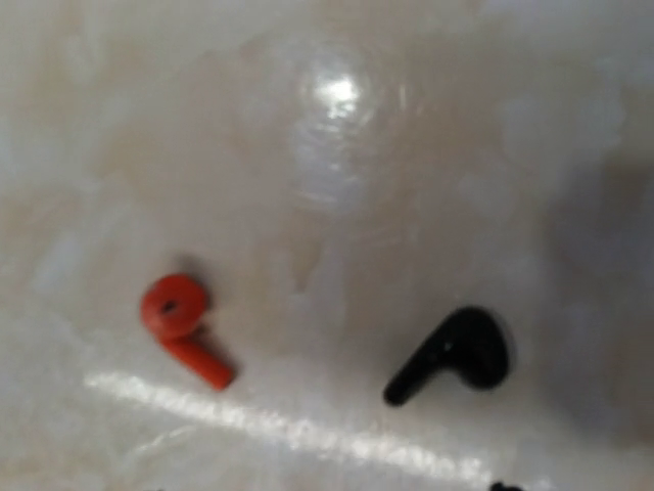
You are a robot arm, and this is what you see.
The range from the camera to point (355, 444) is five inches.
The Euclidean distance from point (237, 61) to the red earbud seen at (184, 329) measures three inches.
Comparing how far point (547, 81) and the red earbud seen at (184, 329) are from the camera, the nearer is point (547, 81).
